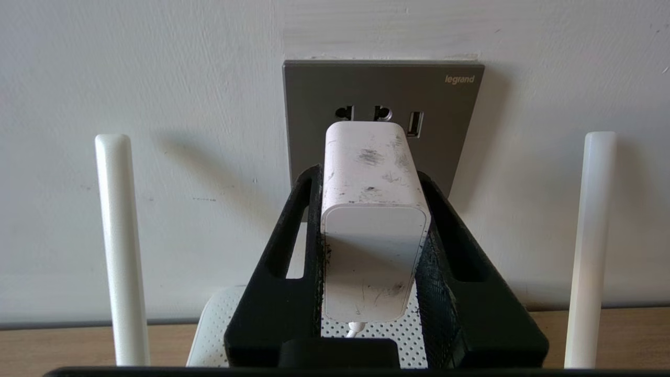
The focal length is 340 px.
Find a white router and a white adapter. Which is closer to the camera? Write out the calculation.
White router: pixel (217, 325), depth: about 20.8 cm
White adapter: pixel (374, 209), depth: about 9.2 cm
Comparison: 9.2 < 20.8
Answer: white adapter
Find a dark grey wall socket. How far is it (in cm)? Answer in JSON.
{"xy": [382, 99], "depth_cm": 14.9}
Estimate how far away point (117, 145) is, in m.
0.148
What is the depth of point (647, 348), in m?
0.259
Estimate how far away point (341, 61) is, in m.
0.140
